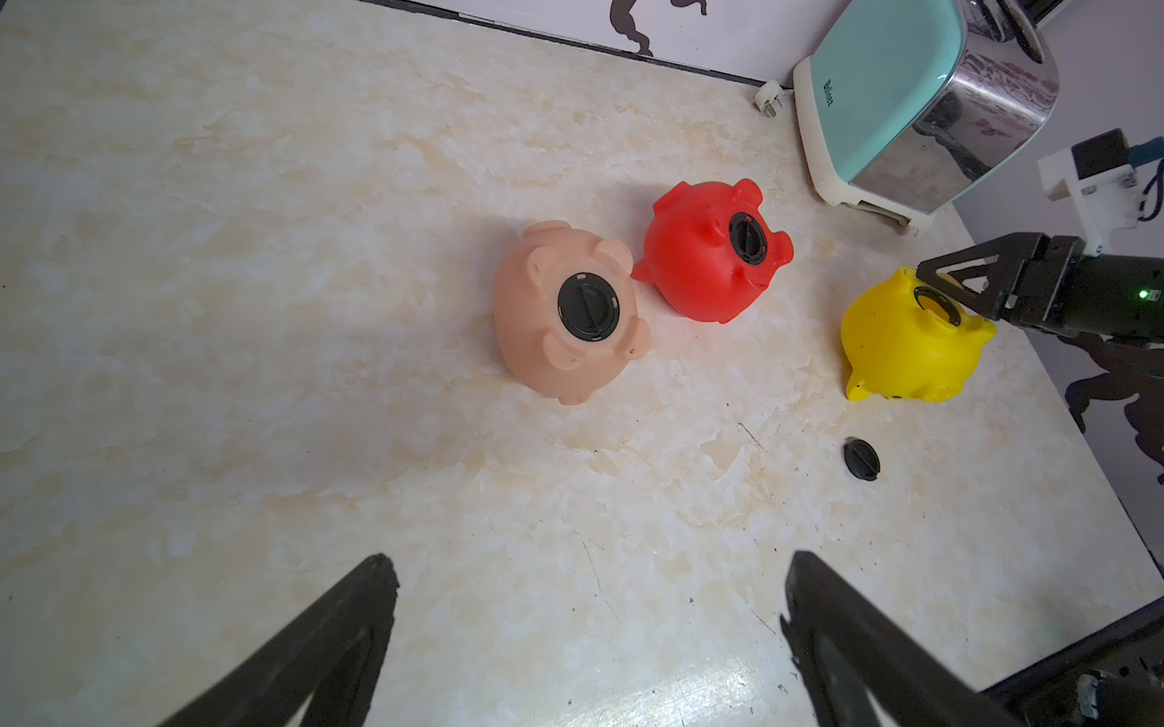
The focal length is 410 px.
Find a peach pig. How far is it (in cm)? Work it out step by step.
Pixel: (567, 315)
Edge pixels: (496, 328), (634, 294)
Size in pixels = sqrt((634 - 496)^2 + (328 - 294)^2) = 142 px
Physical size: about 9.6 cm
Distance = focal length * physical size / size in pixels = 410 * 9.6 / 142 = 27.7 cm
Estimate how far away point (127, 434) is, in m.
0.246
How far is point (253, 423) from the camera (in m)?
0.267
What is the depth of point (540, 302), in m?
0.252
